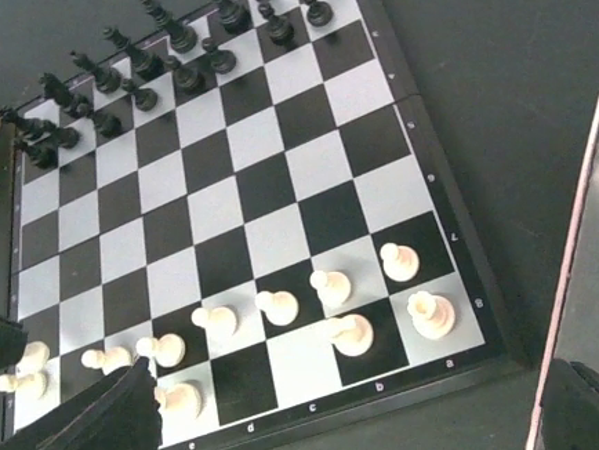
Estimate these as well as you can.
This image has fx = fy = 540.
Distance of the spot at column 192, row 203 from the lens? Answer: 307 millimetres
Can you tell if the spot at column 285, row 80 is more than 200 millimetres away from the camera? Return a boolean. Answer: True
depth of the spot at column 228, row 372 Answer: 262 millimetres
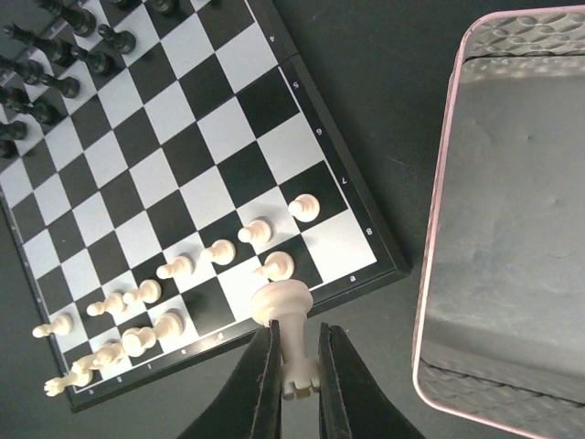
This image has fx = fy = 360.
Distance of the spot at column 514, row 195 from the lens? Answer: 184 millimetres
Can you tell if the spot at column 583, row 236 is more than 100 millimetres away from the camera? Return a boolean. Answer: True
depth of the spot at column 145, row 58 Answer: 244 millimetres
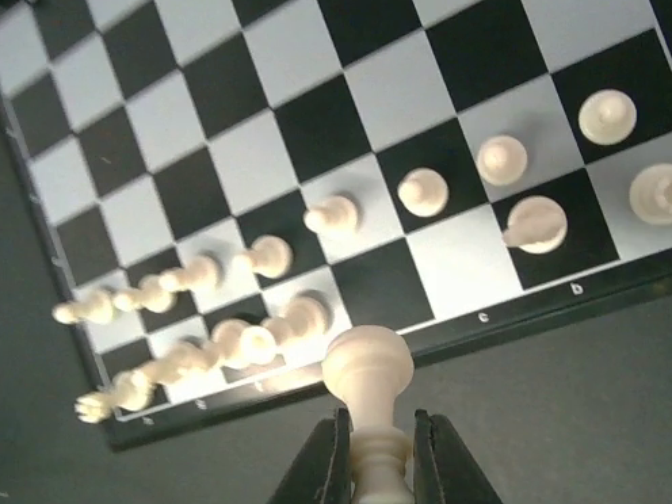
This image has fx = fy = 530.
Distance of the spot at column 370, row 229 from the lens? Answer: 193 millimetres
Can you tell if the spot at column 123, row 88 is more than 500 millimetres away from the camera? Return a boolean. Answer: False
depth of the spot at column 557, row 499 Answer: 190 millimetres
